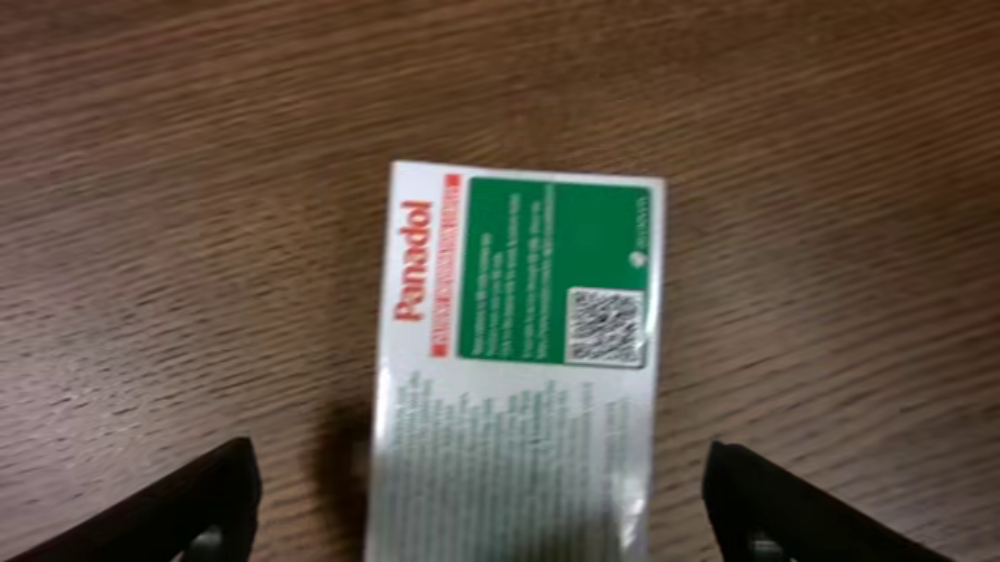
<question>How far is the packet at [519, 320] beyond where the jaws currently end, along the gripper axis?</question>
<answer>0.008 metres</answer>
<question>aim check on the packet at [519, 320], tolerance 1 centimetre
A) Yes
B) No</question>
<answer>B) No</answer>
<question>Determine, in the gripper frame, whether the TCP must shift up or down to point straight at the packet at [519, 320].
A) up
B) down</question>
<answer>A) up</answer>
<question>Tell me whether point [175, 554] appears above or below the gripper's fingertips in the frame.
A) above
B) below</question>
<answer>B) below</answer>
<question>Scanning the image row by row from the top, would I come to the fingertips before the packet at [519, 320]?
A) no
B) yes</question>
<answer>A) no</answer>
